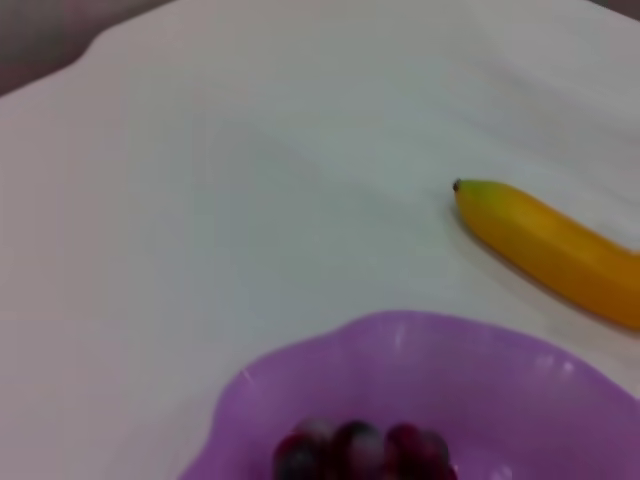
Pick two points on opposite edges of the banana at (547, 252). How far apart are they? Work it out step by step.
Actual span ~ 3.9 cm
Opposite edges: (534, 278), (567, 218)
Span in pixels = sqrt((567 - 534)**2 + (278 - 218)**2) = 68 px
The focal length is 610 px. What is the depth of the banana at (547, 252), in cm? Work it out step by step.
Distance = focal length * actual span / span in pixels = 610 * 3.9 / 68 = 35.0 cm
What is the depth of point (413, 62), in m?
0.515
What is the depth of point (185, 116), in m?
0.441
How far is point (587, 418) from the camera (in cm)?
26.0
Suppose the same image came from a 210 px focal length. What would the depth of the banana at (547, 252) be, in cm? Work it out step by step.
Distance = focal length * actual span / span in pixels = 210 * 3.9 / 68 = 12.0 cm
